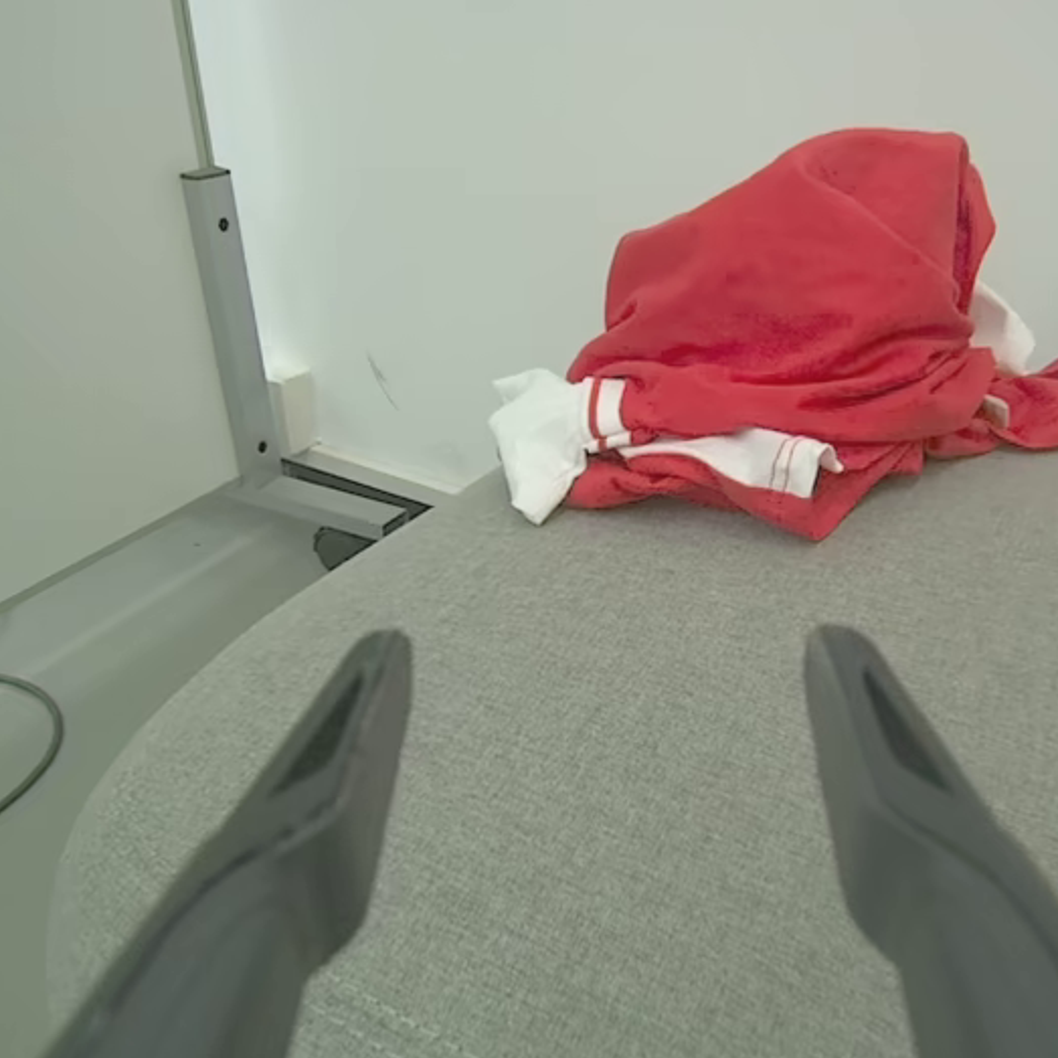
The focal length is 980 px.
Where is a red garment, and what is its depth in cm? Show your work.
Position in the image: (787, 298)
Edge pixels: (751, 177), (860, 498)
Size in the image = √((860 − 751)² + (498 − 177)²) = 339 px
Actual size ≈ 13.4 cm
Depth = focal length × actual size / size in the image = 980 × 13.4 / 339 = 38.7 cm
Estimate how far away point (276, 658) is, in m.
0.349
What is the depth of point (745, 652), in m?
0.321
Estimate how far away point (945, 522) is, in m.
0.379
